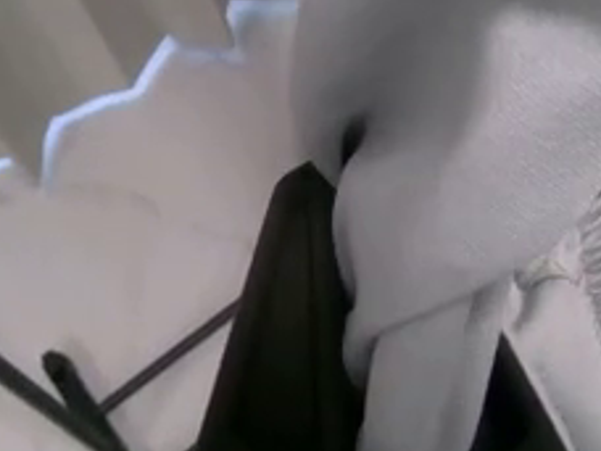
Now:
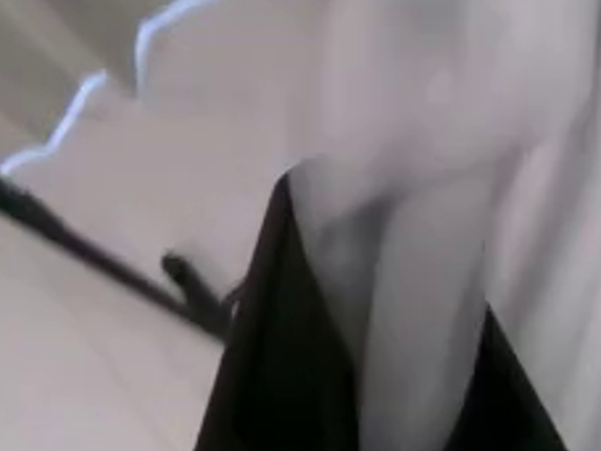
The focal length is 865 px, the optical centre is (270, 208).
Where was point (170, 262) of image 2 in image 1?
[50, 357]
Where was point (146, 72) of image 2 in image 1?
[52, 164]
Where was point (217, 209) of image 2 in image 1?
[105, 313]
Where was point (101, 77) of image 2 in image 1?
[5, 163]
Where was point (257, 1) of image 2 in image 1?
[170, 112]
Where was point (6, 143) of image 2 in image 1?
out of view
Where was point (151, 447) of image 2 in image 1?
out of view
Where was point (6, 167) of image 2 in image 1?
out of view
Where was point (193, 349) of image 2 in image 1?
out of view
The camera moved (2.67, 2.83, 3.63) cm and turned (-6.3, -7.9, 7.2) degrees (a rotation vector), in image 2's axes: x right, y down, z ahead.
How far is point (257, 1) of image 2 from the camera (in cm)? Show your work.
In image 1: (170, 112)
Lens distortion: small
With the camera's turn undone = (170, 112) rotated by (6.3, 7.9, -7.2) degrees = (271, 21)
Disparity in y = 21 - 1 = 20 px
Pixels from centre = 21 - 208 = -187 px
Depth = (focal length * move down - pixels from centre * move ahead) / disparity = (865 * 2.83 - (-187) * 3.63) / 20 = (2447.95 - (-678.81)) / 20 = 3126.76 / 20 = 156.3 cm
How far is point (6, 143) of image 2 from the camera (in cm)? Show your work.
In image 1: out of view, so can't triangulate
Depth ≈ 153.5 cm
